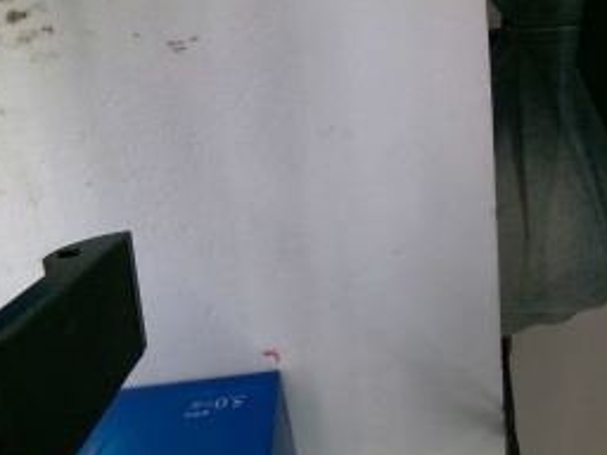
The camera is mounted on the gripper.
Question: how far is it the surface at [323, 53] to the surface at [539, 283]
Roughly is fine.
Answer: 0.24 m

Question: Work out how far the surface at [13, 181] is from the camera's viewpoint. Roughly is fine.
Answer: 0.30 m

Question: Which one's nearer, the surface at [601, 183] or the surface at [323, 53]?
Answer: the surface at [323, 53]

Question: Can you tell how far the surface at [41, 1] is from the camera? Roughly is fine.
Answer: 0.27 m

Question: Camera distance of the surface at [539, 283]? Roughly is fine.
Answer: 0.38 m

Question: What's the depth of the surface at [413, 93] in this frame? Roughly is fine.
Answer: 0.28 m

